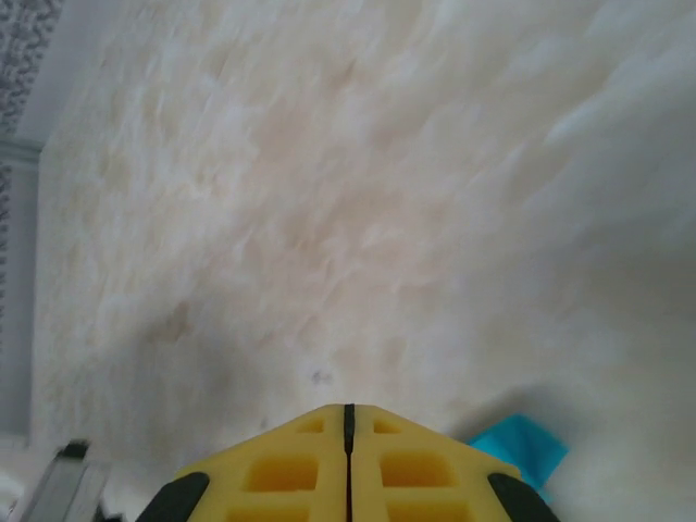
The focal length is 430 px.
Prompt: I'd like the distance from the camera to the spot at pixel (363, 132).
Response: about 0.203m

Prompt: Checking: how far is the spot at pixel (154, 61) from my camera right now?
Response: about 0.405m

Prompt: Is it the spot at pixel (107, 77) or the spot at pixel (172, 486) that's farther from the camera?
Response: the spot at pixel (107, 77)

